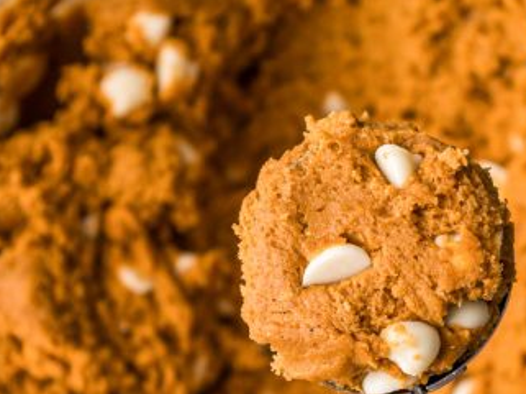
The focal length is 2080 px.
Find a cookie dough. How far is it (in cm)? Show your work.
Pixel: (371, 256)
Endpoints: (272, 352), (472, 161)
Apparent span = √((472 − 272)² + (352 − 161)²) = 277 px
Physical span ≈ 4.3 cm
Depth = focal length × physical span / apparent span = 2080 × 4.3 / 277 = 32.3 cm
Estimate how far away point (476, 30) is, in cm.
40.0
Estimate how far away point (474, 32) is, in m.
0.400
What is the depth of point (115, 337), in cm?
39.4
